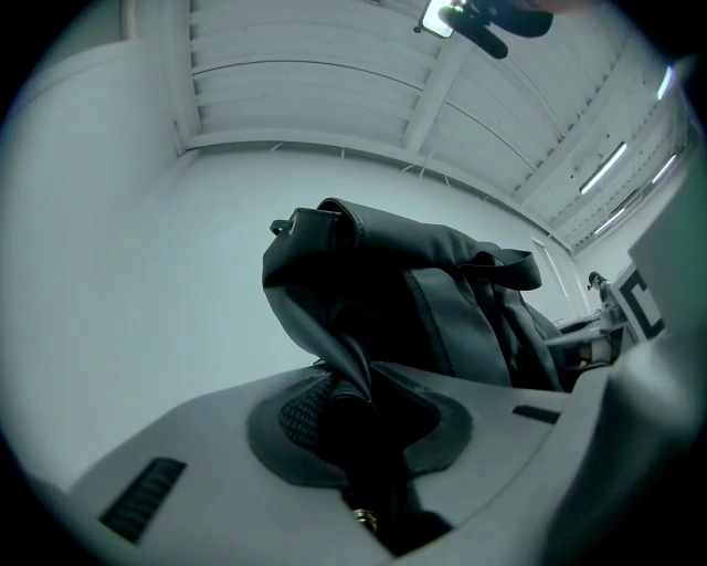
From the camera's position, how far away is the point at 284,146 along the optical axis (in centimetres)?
110.1

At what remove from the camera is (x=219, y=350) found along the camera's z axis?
466 mm

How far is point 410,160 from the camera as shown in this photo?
1214 millimetres

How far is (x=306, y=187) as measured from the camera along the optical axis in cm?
95.3

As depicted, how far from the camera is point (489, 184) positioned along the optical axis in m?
1.522

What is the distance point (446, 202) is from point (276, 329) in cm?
154.5

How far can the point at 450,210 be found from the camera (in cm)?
120.2

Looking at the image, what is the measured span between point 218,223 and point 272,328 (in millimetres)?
633

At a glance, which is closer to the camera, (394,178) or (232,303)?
(232,303)

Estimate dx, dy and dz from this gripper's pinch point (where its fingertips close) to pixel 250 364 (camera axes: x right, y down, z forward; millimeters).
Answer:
(-354, 221, 368)

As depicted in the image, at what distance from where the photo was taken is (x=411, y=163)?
1234mm

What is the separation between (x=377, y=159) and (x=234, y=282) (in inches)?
58.83

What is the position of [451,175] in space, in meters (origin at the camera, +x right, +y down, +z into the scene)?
(0.948, -1.041, 1.313)

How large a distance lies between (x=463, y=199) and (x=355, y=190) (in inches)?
45.71

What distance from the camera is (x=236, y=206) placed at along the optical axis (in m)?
0.772

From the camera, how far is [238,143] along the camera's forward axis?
3.249ft

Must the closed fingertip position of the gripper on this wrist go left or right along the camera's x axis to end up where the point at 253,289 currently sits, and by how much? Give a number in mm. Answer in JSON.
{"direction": "left", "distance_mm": 399}

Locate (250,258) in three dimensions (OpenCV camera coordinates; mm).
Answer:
(-447, -107, 656)

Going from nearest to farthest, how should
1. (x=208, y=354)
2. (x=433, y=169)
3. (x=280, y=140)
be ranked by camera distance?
1. (x=208, y=354)
2. (x=280, y=140)
3. (x=433, y=169)

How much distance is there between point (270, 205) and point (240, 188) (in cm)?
28.6

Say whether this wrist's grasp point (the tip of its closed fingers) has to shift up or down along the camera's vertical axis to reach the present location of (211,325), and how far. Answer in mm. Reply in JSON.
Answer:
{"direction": "down", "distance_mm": 103}

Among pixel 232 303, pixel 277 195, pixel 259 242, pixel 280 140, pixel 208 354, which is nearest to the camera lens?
pixel 208 354

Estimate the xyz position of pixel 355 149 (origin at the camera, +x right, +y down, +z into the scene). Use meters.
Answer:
(0.017, -1.093, 1.158)

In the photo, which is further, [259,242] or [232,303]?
[259,242]

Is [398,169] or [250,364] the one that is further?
[398,169]

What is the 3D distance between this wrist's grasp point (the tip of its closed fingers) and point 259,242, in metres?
0.776

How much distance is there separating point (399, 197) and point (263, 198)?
2.959 feet
